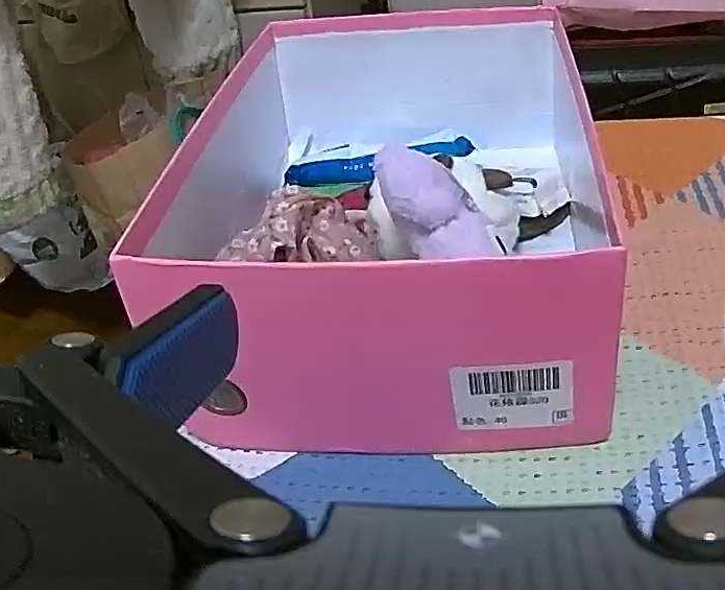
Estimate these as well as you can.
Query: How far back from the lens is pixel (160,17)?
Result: 123.8 cm
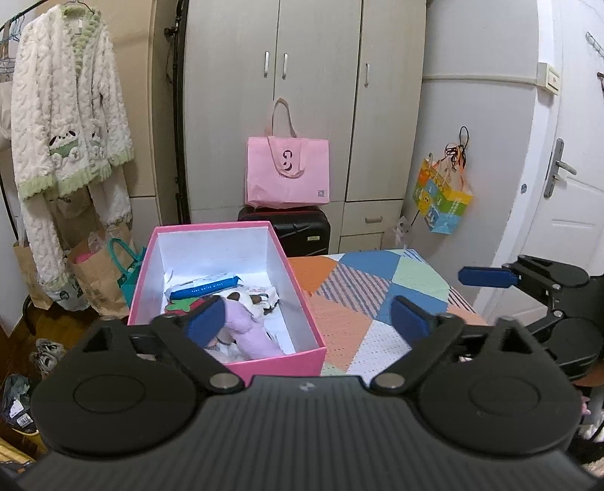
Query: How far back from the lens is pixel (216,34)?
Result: 81.8 cm
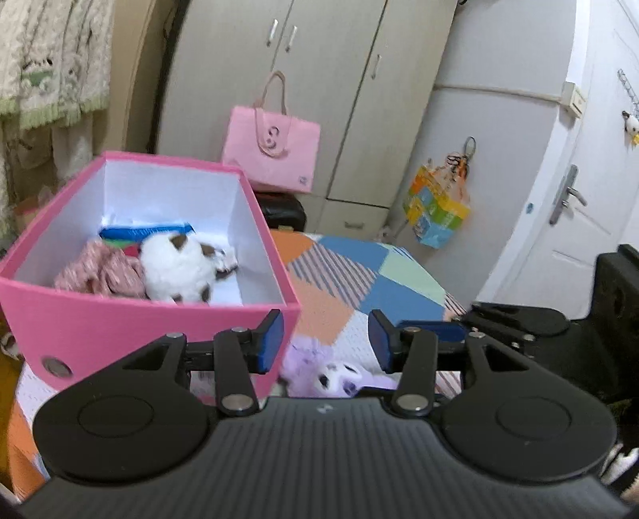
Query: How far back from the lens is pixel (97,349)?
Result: 13.5 cm
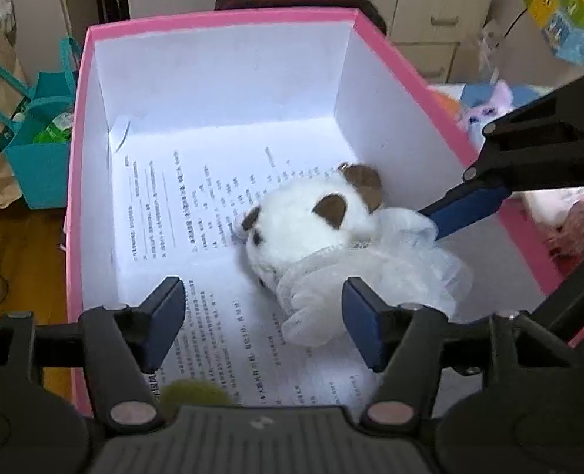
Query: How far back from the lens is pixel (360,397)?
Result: 24.1 cm
